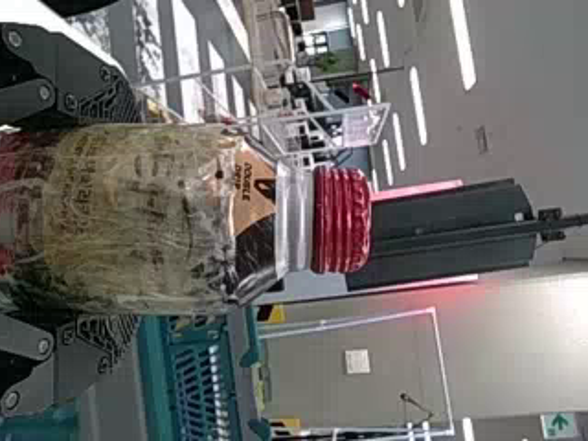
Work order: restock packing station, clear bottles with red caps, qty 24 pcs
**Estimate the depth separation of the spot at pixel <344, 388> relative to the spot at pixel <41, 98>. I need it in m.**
2.10

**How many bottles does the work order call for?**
24 pcs

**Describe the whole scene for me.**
The wrist camera sees a bottle with a red ribbed cap and a worn, wrinkled wrapper held between black gripper fingers. Behind it are a teal plastic crate-like object, a dark panel with a red glow along its edges, and a room with strip lights on the ceiling. The image is rotated, so the ceiling is on the right, and a green exit-style sign shows in a corner.

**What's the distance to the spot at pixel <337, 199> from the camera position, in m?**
0.14

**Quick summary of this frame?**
A black gripper is holding a clear bottle with a red cap in a bright indoor workspace, with the view turned on its side.

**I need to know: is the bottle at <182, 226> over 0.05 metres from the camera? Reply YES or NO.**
YES

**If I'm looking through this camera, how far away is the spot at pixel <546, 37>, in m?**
2.86

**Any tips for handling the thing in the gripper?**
Hold it around the body with a gentle, even grip so it doesn't get crushed or slip.

